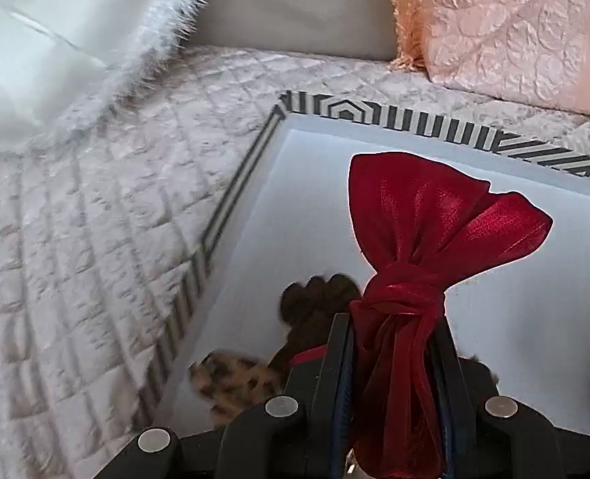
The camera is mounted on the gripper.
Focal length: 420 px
depth reading for point (199, 126) = 32.1 centimetres
point (312, 101) depth from viewpoint = 27.3 centimetres
nearer to lens (point (315, 367) / point (384, 39)) = point (315, 367)
point (463, 188) vs point (525, 363) nearer = point (463, 188)
